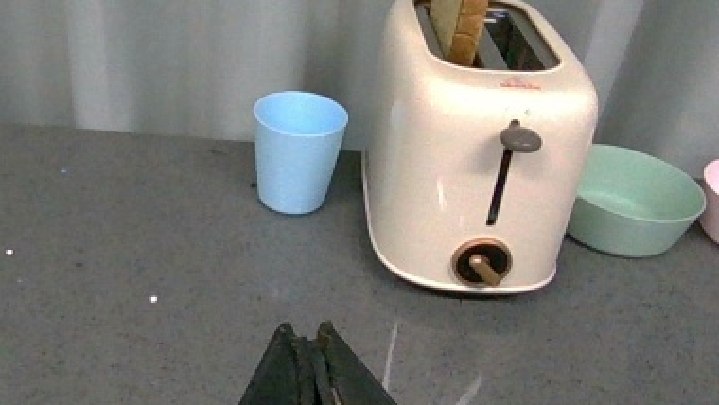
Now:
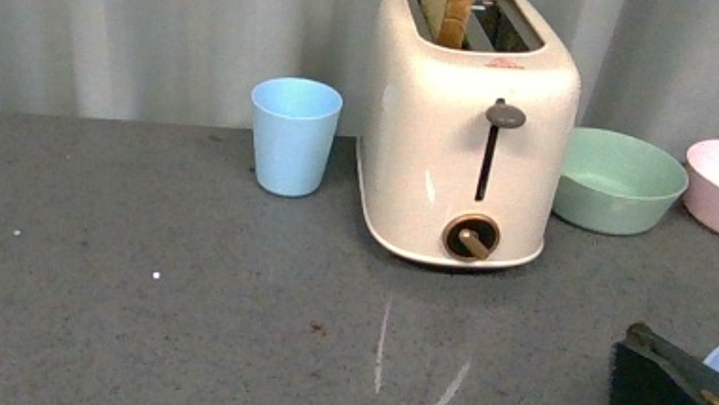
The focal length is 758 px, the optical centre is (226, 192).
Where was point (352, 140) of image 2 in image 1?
[358, 155]
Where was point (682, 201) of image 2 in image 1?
[699, 223]
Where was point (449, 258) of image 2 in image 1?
[458, 283]
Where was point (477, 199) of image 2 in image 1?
[489, 223]
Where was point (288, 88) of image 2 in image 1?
[292, 103]
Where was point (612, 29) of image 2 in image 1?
[626, 42]
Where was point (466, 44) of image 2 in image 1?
[478, 60]
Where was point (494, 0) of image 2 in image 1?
[506, 13]
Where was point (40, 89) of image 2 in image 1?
[36, 99]
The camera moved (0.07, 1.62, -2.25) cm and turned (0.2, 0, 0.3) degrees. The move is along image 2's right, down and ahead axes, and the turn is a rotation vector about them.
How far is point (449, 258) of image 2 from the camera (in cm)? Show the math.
Same point in image 1: (458, 283)
Lens distortion: small
Without the rotation = (458, 283) rotated by (-0.2, 0, -0.3) degrees = (459, 284)
Disparity in y = 284 − 258 = 26 px
Pixels from centre = 284 − 192 = 92 px
Depth = (focal length × move down − pixels from centre × move ahead) ÷ disparity = (758 × 1.62 − 92 × (-2.25)) ÷ 26 = (1227.96 − (-207)) ÷ 26 = 1434.96 ÷ 26 = 55.2 cm
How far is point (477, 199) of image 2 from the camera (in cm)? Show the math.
Same point in image 1: (489, 223)
Lens distortion: small
Without the rotation = (489, 223) rotated by (-0.2, 0, -0.3) degrees = (489, 224)
Disparity in y = 224 − 199 = 25 px
Pixels from centre = 224 − 192 = 32 px
Depth = (focal length × move down − pixels from centre × move ahead) ÷ disparity = (758 × 1.62 − 32 × (-2.25)) ÷ 25 = (1227.96 − (-72)) ÷ 25 = 1299.96 ÷ 25 = 52.0 cm
